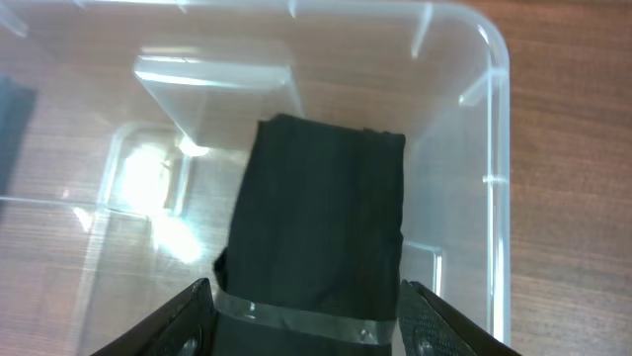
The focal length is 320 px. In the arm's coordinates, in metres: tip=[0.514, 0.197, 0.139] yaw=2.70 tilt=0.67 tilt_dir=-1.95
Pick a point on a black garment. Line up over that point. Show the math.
Black garment: at (310, 257)
Going straight down, the gripper lands at: (320, 275)
Offset right in the image ≈ -0.006 m
Offset up in the image ≈ 0.010 m
Image right, in the arm's axes = (cos(yaw), sin(yaw)) = (cos(2.70), sin(2.70)) = (-0.904, 0.427)
Image up, in the arm's axes = (-sin(yaw), cos(yaw)) = (-0.427, -0.904)
Move = offset right * image right + offset up * image up = -0.006 * (-0.904, 0.427) + 0.010 * (-0.427, -0.904) = (0.001, -0.012) m
New position = tip + move = (0.514, 0.197) + (0.001, -0.012) = (0.515, 0.185) m
Distance to move = sqrt(0.001^2 + (-0.012)^2) = 0.012 m
Lined up already (within 0.02 m)? 0.012 < 0.02, so yes
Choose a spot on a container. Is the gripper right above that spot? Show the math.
Container: at (154, 75)
Going straight down, the gripper lands at: (320, 275)
Offset right in the image ≈ -0.094 m
Offset up in the image ≈ 0.108 m
Image right, in the arm's axes = (cos(yaw), sin(yaw)) = (cos(2.70), sin(2.70)) = (-0.904, 0.427)
Image up, in the arm's axes = (-sin(yaw), cos(yaw)) = (-0.427, -0.904)
Move = offset right * image right + offset up * image up = -0.094 * (-0.904, 0.427) + 0.108 * (-0.427, -0.904) = (0.039, -0.138) m
New position = tip + move = (0.514, 0.197) + (0.039, -0.138) = (0.553, 0.059) m
Distance to move = sqrt(0.039^2 + (-0.138)^2) = 0.143 m
Lined up (within 0.02 m)? 0.143 >= 0.02, so no
